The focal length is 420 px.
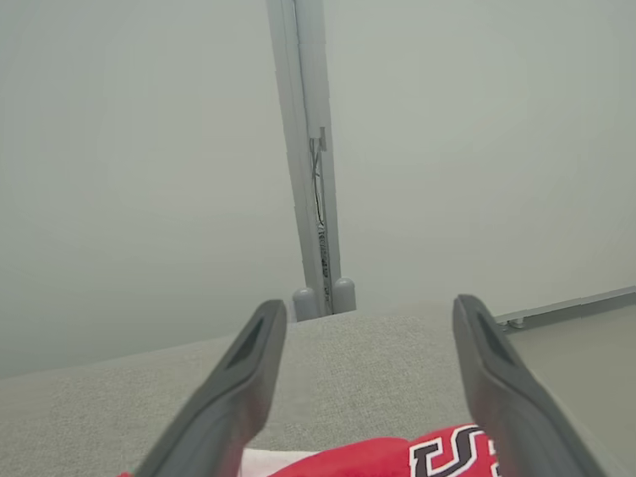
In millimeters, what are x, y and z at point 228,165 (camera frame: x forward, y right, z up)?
(590, -122, 101)

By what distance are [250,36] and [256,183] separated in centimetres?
19.1

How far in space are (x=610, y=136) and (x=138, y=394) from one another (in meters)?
0.771

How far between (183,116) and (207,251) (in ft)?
0.648

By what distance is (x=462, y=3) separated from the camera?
53.7 cm

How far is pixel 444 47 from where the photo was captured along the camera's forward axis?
0.561 meters

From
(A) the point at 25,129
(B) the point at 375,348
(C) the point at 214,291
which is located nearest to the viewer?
(B) the point at 375,348

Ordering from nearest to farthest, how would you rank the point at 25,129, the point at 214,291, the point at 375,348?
the point at 375,348 < the point at 25,129 < the point at 214,291

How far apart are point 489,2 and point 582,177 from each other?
1.137ft

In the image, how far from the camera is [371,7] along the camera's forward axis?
0.529 meters

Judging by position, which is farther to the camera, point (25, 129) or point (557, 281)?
point (557, 281)

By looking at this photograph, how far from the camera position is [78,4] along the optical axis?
475 mm

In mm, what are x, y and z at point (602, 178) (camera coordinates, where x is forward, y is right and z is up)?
(692, 509, 109)

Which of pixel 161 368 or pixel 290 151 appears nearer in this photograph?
pixel 161 368

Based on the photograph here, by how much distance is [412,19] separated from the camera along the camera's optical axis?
1.771 ft

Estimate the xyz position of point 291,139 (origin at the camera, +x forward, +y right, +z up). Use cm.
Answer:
(59.1, -3.6, 13.8)

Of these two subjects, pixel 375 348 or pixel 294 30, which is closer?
pixel 375 348

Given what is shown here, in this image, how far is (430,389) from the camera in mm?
315

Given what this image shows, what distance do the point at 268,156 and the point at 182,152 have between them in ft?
0.368

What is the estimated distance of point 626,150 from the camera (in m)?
0.671

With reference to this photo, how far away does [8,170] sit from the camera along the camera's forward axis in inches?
21.20

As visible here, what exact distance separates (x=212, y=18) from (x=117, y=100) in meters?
0.151

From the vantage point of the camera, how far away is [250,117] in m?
0.568
